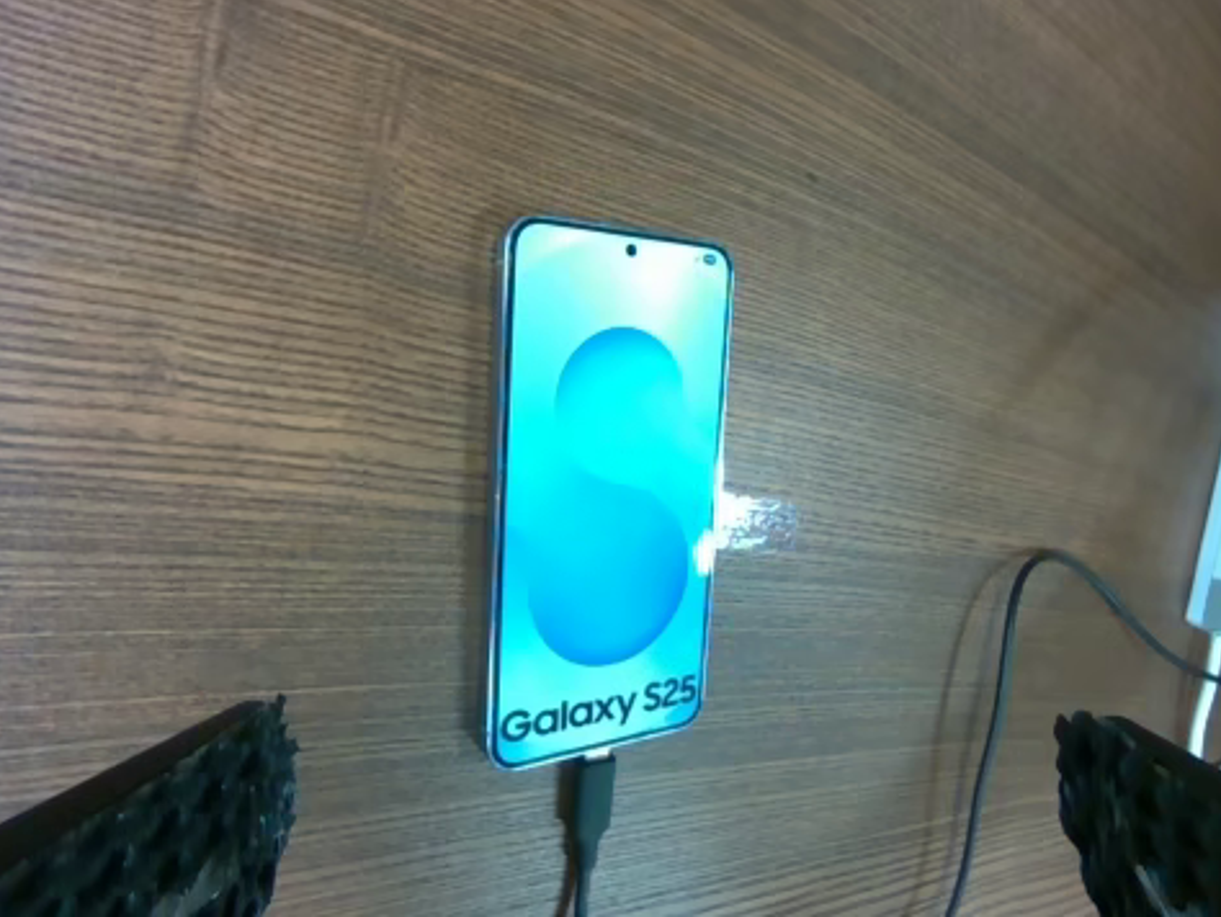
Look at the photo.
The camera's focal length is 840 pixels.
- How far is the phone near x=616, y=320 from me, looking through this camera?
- 8.8 inches
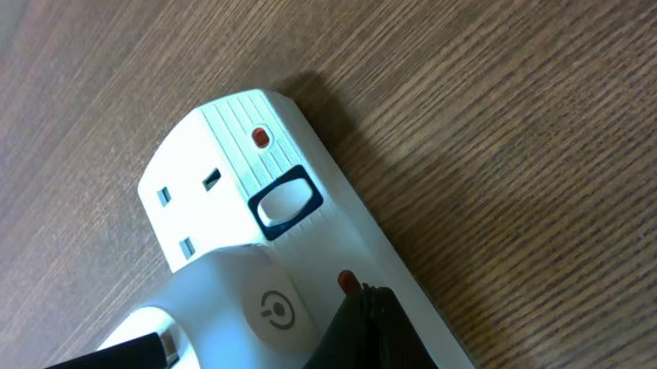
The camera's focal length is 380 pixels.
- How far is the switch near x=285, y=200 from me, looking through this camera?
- 4.5 inches
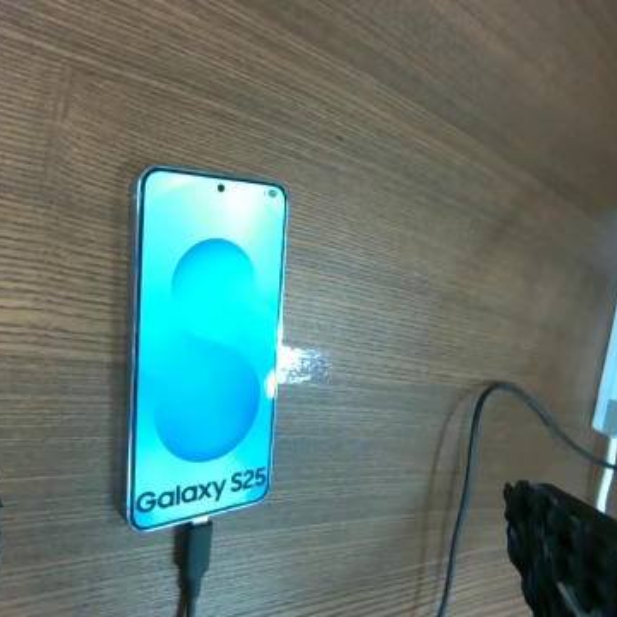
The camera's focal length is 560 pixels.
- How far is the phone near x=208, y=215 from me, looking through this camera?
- 8.8 inches
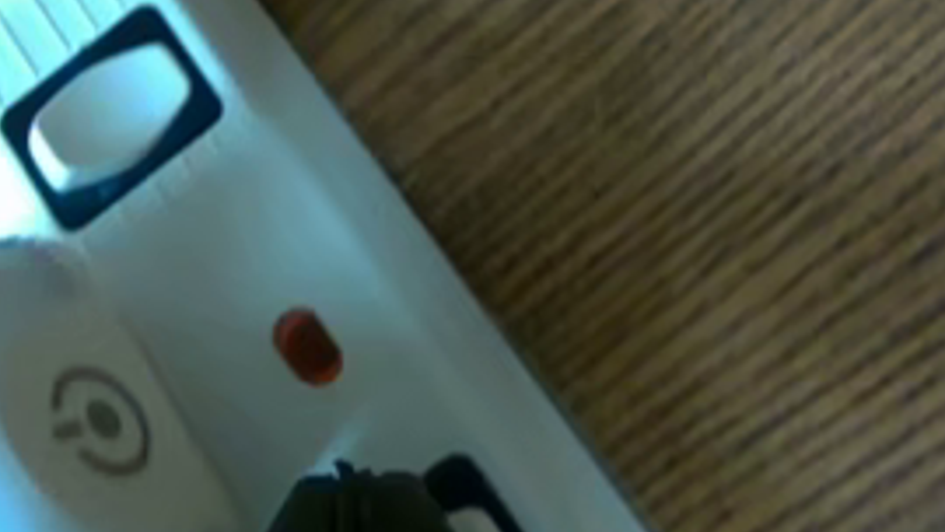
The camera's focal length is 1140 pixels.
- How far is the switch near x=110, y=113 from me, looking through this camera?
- 4.5 inches
